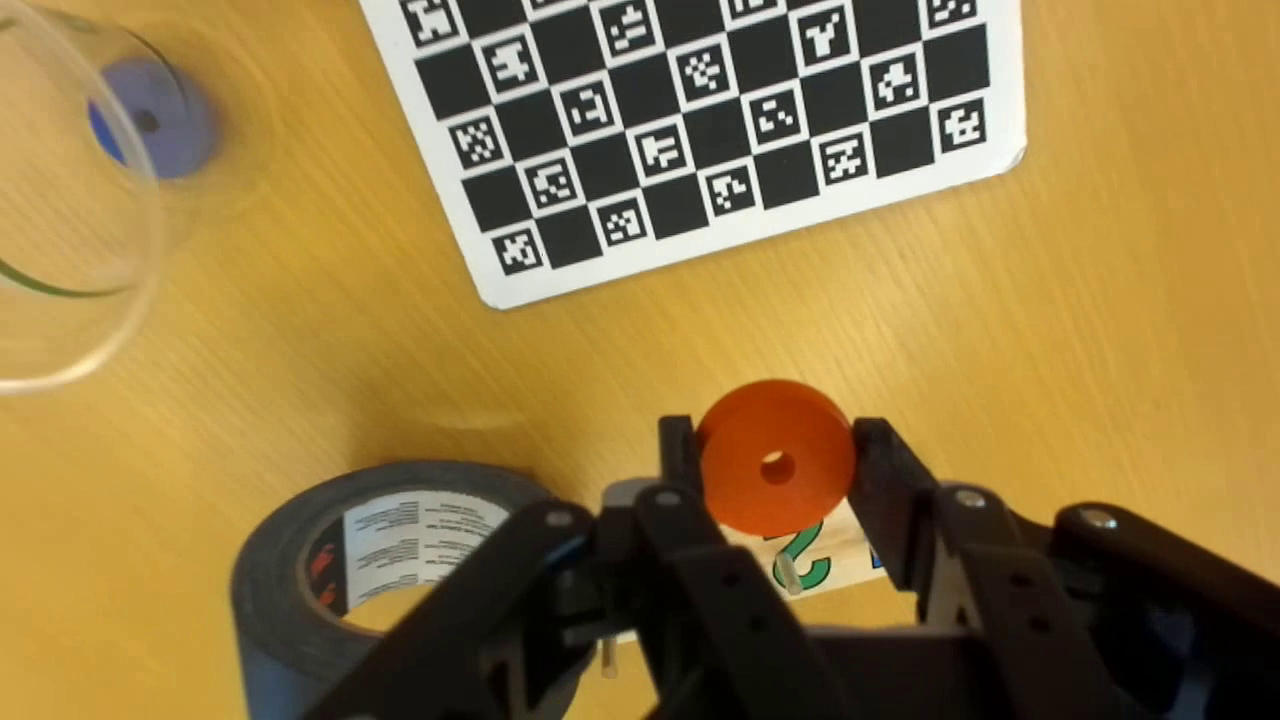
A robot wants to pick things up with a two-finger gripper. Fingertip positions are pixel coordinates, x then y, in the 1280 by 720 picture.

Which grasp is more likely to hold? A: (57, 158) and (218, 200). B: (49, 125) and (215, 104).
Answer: B

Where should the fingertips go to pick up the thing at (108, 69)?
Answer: [[52, 96], [218, 141]]

